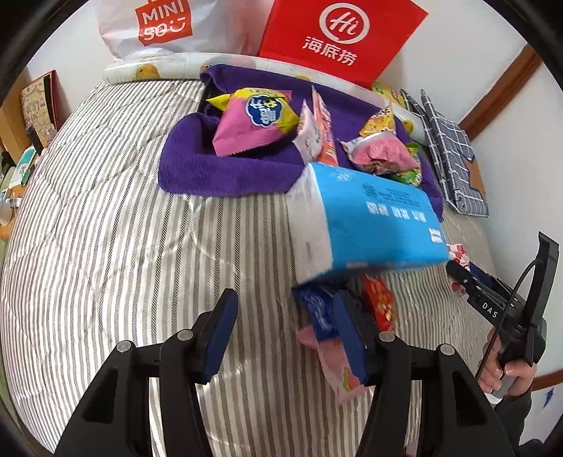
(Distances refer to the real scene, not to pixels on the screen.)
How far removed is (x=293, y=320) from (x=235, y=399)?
0.260 ft

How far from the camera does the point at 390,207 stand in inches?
6.51

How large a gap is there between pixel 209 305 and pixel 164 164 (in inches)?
4.87

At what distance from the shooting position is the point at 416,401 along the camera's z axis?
0.528 feet

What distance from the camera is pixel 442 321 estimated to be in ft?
0.709

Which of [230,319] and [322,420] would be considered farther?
[322,420]

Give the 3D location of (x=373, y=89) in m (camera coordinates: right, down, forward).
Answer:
(0.186, -0.320, 0.352)

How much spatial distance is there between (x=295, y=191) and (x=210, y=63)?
0.813 feet

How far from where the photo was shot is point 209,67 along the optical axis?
0.216m

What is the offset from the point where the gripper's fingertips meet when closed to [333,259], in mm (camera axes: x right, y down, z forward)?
(29, -22, 1)

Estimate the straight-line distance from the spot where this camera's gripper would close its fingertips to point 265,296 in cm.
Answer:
3.9

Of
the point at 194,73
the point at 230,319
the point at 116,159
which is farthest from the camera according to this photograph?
the point at 194,73

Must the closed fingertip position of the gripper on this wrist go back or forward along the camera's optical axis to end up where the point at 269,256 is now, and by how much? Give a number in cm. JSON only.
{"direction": "forward", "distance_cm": 5.0}

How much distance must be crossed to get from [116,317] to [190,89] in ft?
1.014

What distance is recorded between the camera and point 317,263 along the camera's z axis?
148mm

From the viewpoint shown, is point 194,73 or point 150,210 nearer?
point 150,210

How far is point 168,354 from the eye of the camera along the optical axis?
0.199 ft

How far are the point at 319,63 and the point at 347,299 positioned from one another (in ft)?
1.294

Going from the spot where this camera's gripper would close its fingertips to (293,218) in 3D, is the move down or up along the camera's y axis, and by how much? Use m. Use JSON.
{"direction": "up", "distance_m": 0.053}

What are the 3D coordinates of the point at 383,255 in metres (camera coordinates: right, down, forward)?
(0.070, 0.012, 0.145)

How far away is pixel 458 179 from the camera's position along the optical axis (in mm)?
324

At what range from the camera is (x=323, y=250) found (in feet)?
0.460

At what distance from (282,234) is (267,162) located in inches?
2.55

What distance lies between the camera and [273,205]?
0.664 ft

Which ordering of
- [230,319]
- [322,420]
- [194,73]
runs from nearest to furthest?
[230,319] → [322,420] → [194,73]

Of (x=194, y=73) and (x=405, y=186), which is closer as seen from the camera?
(x=405, y=186)

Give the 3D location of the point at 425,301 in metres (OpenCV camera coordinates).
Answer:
(0.171, 0.076, 0.217)
